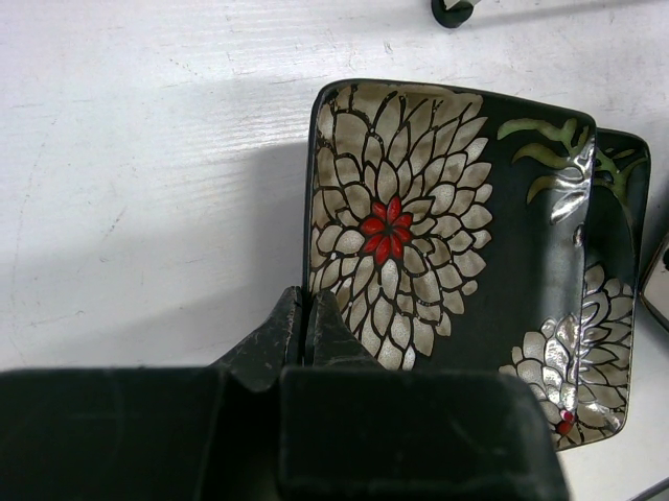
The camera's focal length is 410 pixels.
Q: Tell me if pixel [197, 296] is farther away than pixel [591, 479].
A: No
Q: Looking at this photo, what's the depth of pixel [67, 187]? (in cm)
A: 17.8 cm
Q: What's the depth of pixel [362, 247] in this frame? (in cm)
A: 17.4 cm
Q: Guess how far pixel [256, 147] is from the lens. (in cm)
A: 20.2 cm
